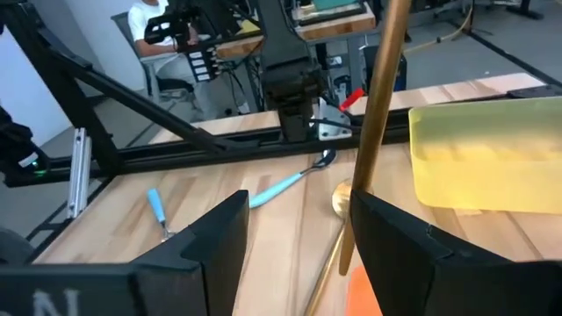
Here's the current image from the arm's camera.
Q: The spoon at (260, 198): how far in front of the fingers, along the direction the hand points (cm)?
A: about 24 cm
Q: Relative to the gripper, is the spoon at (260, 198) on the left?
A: yes
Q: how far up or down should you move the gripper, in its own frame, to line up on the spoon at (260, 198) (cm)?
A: 13 cm down
